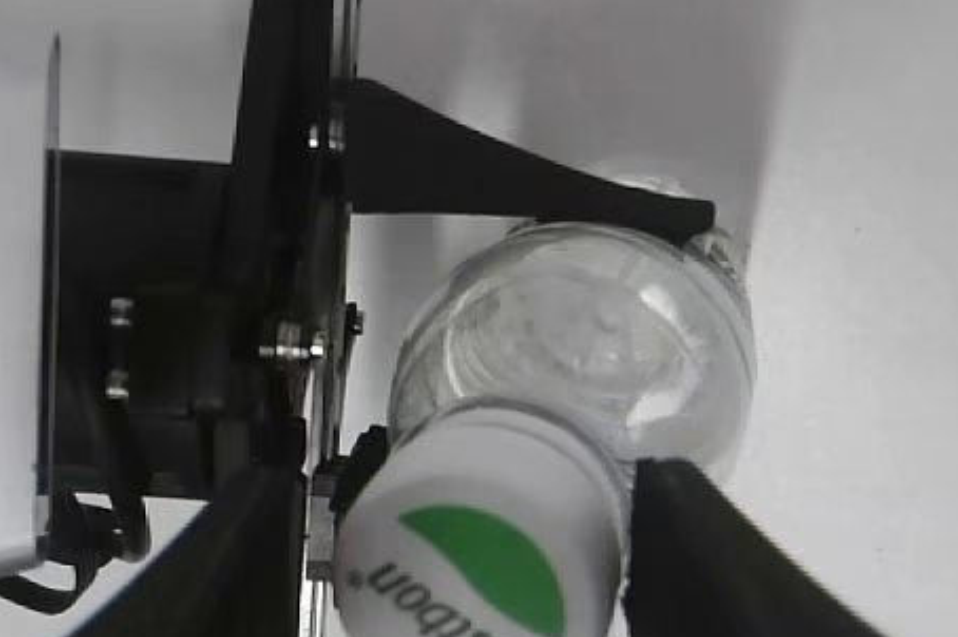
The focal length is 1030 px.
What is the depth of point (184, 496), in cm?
19.8
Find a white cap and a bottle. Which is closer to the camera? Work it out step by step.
White cap: at (477, 551), depth ≈ 11.0 cm
Bottle: at (585, 351), depth ≈ 16.3 cm
Comparison: 11.0 < 16.3
Closer to the camera: white cap
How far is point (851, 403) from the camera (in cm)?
28.2
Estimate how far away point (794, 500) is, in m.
0.293
